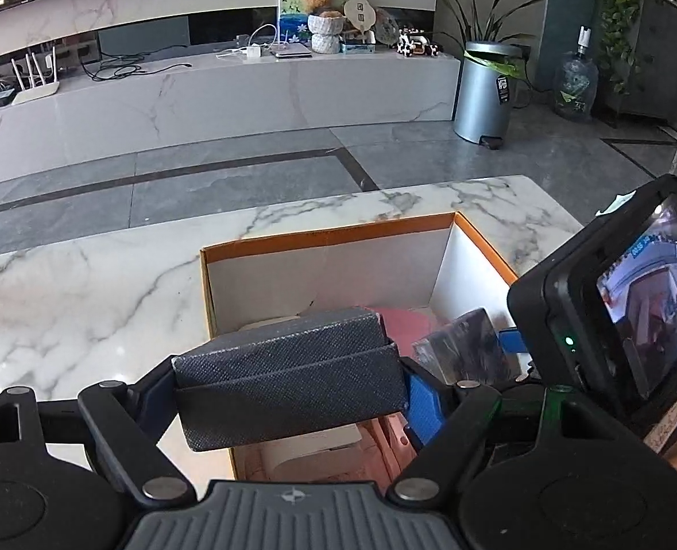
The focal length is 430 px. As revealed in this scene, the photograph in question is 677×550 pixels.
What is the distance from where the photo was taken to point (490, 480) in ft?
0.204

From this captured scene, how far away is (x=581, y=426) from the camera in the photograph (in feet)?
0.269

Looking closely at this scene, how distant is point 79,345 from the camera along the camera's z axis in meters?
0.347

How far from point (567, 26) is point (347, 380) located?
2.662 meters

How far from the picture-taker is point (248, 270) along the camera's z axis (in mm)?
306

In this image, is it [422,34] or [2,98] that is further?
[422,34]

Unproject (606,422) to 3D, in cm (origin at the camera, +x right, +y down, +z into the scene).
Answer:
(5.8, 3.1, 7.5)

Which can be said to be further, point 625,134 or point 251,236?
point 625,134

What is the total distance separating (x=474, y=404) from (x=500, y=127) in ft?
5.891

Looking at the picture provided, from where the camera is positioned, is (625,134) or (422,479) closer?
(422,479)

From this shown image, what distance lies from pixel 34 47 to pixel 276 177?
1160mm

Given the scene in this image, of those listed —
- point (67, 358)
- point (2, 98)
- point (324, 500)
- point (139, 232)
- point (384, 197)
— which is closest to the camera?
point (324, 500)

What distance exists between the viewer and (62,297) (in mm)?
388

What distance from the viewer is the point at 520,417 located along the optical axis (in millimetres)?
88

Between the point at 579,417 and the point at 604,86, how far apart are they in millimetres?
2815

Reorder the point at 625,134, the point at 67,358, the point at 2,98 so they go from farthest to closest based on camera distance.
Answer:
1. the point at 625,134
2. the point at 2,98
3. the point at 67,358

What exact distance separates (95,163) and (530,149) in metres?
1.811

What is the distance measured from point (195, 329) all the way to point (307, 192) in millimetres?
981

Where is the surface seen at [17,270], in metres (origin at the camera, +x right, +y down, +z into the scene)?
(-0.382, -0.003, 0.409)

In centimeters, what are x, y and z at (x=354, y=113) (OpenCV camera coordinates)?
(7.3, -65.9, 168.1)

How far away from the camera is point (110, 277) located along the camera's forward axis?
1.365 ft

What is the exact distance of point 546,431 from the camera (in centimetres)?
7.4

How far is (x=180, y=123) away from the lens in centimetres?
145.1
